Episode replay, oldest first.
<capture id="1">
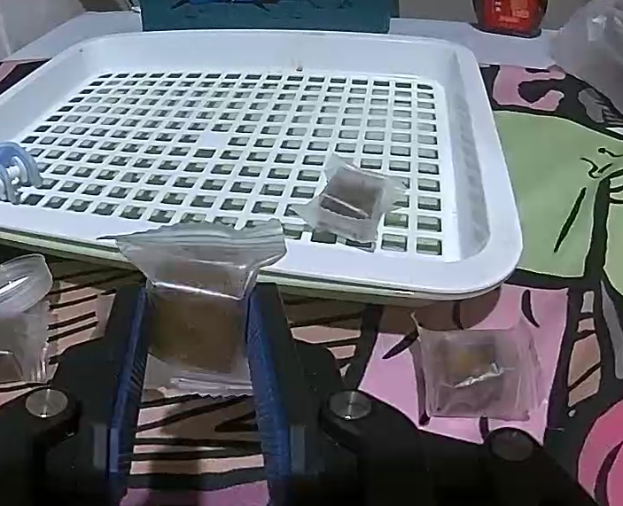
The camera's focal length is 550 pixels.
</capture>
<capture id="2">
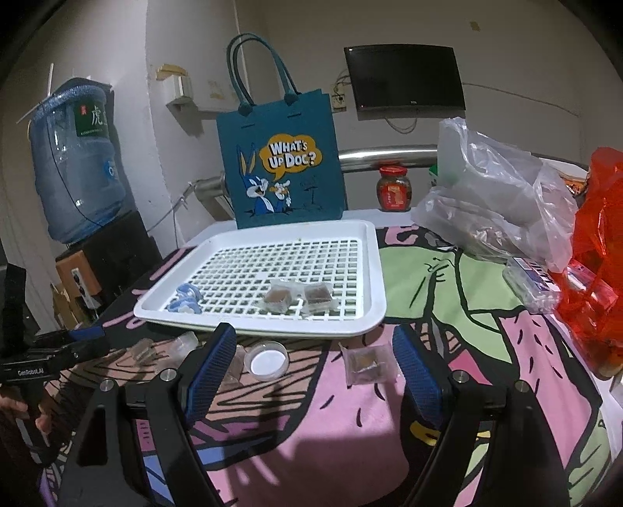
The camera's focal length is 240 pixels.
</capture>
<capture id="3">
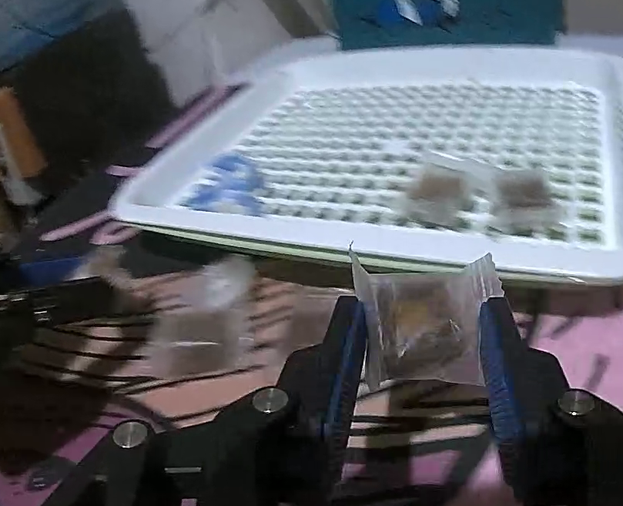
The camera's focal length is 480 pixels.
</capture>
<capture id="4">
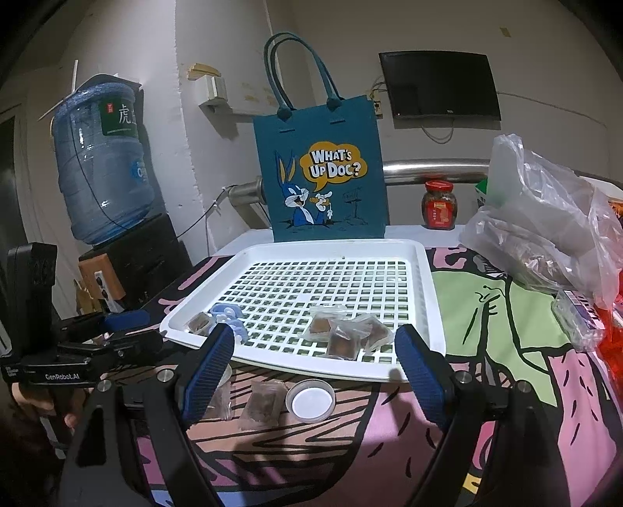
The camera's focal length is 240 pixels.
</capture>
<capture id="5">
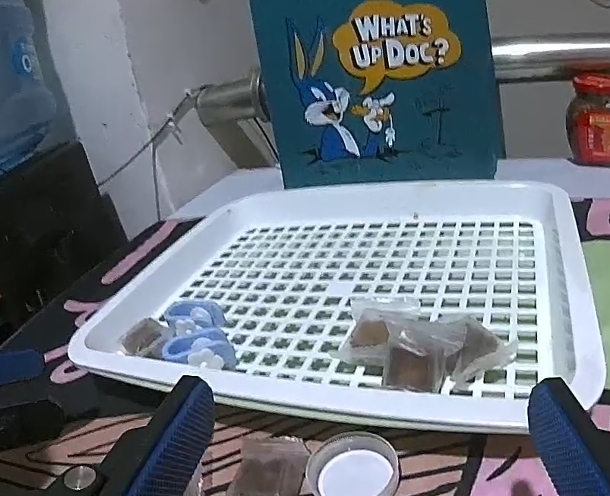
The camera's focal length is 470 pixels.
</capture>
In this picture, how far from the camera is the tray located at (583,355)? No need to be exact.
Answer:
I'd say 18 centimeters.
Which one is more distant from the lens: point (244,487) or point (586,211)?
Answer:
Point (586,211) sits farther back.
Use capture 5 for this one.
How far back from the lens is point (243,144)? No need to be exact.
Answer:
Estimated at 80 centimeters.
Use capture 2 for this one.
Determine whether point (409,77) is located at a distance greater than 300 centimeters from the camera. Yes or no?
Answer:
no
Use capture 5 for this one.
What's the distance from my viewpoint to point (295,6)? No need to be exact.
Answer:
It's 48 centimeters away.
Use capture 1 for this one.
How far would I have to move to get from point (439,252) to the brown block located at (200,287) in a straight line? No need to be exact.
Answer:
Around 14 centimeters, point to point.
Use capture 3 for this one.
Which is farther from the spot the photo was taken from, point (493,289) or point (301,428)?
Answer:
Point (493,289) is further away.
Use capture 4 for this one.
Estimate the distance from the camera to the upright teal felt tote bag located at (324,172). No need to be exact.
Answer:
Approximately 48 centimeters.
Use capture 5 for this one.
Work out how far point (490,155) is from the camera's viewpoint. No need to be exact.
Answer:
46 centimeters.
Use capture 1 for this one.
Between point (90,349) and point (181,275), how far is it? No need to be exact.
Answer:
My estimate is 4 centimeters.
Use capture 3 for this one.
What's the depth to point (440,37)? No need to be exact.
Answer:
Around 47 centimeters.
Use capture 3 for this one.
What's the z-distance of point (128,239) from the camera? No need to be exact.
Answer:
I'd say 33 centimeters.
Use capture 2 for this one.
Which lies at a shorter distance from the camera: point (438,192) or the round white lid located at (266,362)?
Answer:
Looks like the round white lid located at (266,362).
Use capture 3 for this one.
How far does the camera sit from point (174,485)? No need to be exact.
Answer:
Point (174,485) sits about 8 centimeters away.
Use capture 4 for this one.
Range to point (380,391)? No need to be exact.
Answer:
Somewhere near 18 centimeters.
